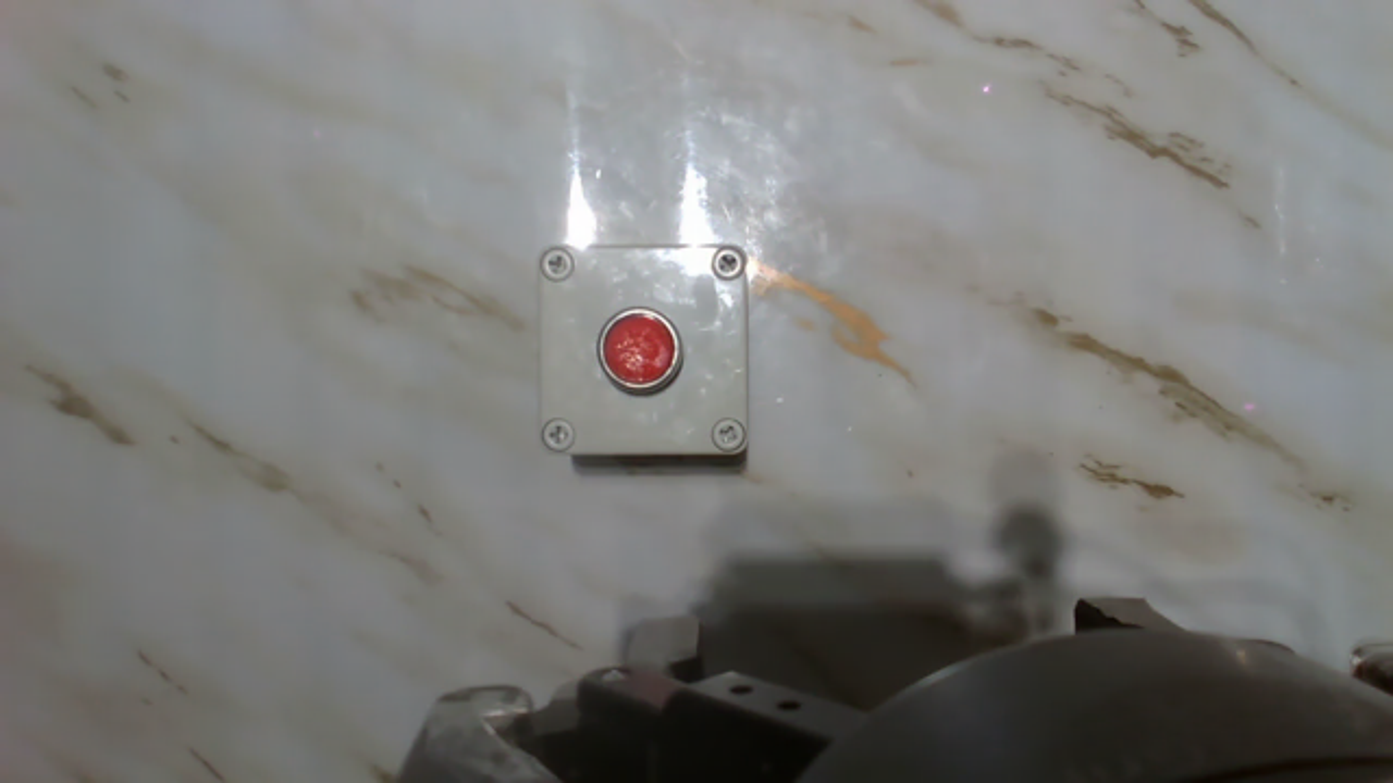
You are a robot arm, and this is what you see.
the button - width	2.8cm
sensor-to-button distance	33.6cm
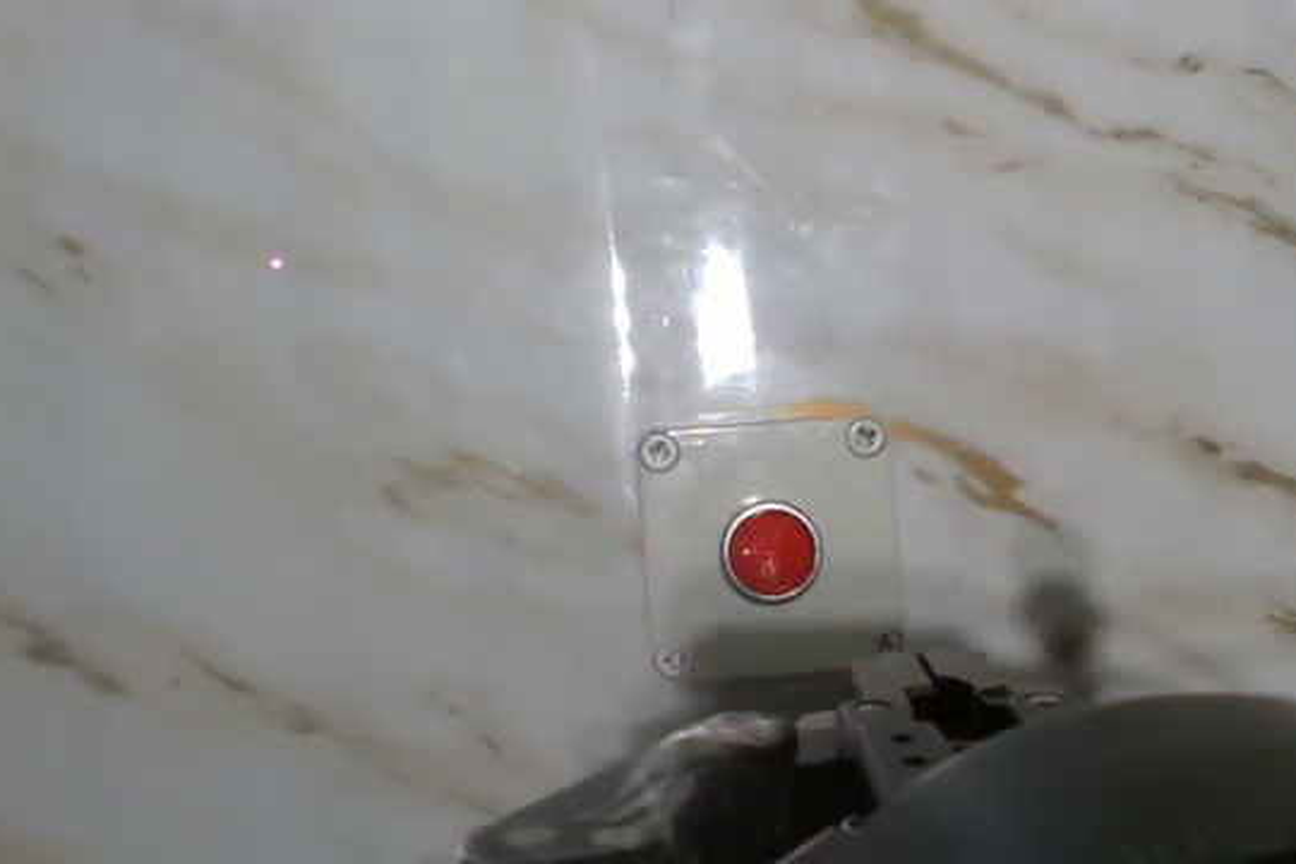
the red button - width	2.6cm
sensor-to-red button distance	30.4cm
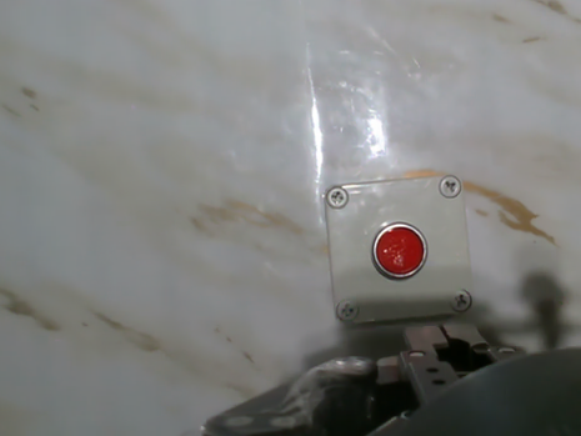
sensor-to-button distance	29.1cm
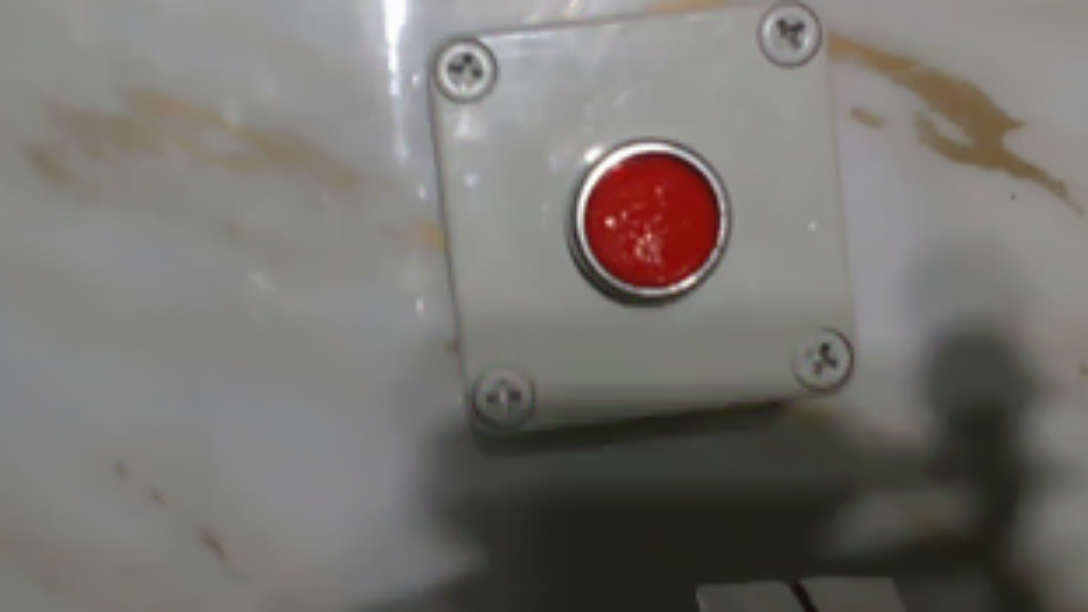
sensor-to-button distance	29.3cm
